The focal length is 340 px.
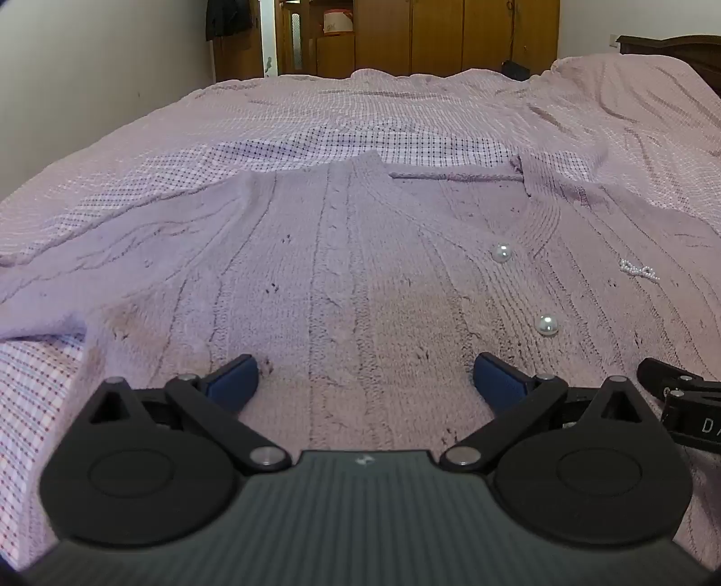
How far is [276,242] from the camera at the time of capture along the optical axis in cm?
21.1

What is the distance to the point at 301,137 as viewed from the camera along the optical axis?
35.3 centimetres

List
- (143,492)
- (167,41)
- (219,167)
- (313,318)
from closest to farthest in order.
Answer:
(143,492)
(313,318)
(219,167)
(167,41)

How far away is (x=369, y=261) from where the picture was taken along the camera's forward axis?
196 mm

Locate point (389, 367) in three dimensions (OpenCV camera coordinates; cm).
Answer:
(1.0, 3.4, 14.0)

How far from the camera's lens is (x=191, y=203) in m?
0.255

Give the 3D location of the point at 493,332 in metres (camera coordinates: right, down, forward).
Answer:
(0.061, 0.022, 0.153)

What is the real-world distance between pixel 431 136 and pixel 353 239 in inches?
8.94

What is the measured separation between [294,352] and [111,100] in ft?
8.067

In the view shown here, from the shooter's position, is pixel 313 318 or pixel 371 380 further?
pixel 313 318

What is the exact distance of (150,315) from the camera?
0.158m

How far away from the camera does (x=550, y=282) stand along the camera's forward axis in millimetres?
183

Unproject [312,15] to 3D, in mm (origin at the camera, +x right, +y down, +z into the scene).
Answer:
(-485, -2411, 2234)

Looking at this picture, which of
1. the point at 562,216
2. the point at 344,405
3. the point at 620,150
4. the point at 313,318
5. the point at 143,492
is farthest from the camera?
the point at 620,150

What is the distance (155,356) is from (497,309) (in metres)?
0.174

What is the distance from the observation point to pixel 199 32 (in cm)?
218.9

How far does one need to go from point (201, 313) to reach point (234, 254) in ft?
0.178

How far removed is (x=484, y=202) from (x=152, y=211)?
11.42 inches

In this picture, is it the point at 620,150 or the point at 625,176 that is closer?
the point at 625,176

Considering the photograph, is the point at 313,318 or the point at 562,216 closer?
the point at 313,318

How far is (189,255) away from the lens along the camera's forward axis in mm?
200

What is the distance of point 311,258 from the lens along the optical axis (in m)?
0.198

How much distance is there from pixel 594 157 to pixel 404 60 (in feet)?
8.018
